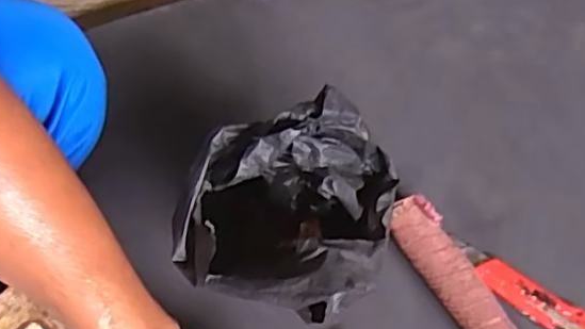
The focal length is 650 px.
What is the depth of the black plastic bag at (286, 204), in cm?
49.3
